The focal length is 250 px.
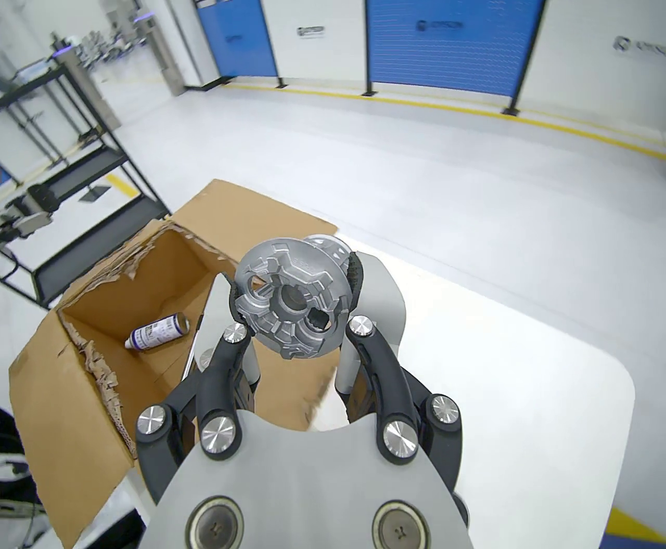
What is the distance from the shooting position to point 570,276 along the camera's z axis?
113.5 centimetres

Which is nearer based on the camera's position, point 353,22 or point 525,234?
point 525,234

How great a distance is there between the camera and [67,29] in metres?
3.250

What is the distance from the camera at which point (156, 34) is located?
3428 mm

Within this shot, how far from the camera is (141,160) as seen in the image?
8.802 feet

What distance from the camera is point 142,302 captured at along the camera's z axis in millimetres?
467

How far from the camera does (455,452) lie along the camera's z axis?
0.064m

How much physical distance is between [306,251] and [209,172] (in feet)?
8.363

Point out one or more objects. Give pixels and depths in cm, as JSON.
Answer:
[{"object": "can", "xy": [156, 332], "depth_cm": 44.0}, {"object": "metal hub", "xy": [294, 306], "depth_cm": 11.5}]

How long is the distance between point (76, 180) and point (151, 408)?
1438 mm

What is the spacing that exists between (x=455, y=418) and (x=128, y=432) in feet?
1.089

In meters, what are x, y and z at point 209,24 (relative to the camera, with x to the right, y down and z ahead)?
(-1.579, -3.556, 3.335)

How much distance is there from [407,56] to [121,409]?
3.300m

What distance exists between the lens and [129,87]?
4.061 meters

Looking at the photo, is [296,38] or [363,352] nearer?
[363,352]

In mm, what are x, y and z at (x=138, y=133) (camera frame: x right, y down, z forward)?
(-2420, -1833, 3216)

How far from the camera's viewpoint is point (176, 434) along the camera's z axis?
0.231 ft

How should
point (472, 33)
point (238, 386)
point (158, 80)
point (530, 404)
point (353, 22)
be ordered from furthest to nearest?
1. point (158, 80)
2. point (353, 22)
3. point (472, 33)
4. point (530, 404)
5. point (238, 386)
